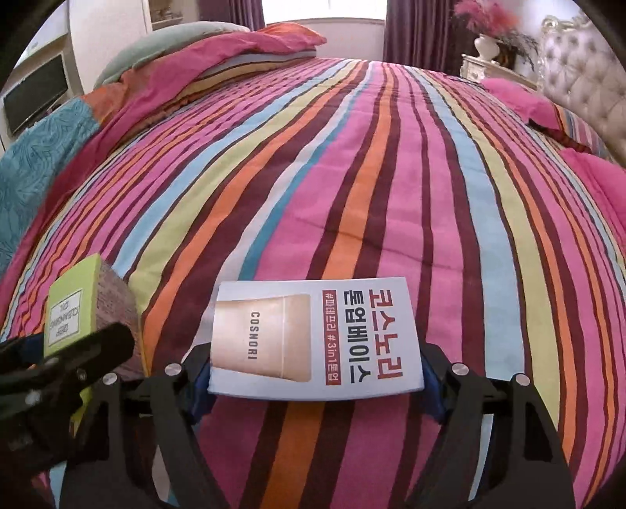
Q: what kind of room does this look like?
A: it looks like a bedroom.
Q: Would the point at column 486, row 236 be more than 40 cm from the camera in this shot? (Y/N)
A: N
Q: Of the point at column 433, row 201 and the white Cosnori carton @ column 317, row 336, which sits deeper in the scene?
A: the point at column 433, row 201
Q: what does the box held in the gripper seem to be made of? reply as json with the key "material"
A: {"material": "cardboard"}
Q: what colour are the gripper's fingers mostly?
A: they're mostly black.
Q: What's the camera-distance offset of the point at column 387, row 195 beyond the point at column 390, row 346?
A: 9.2 cm
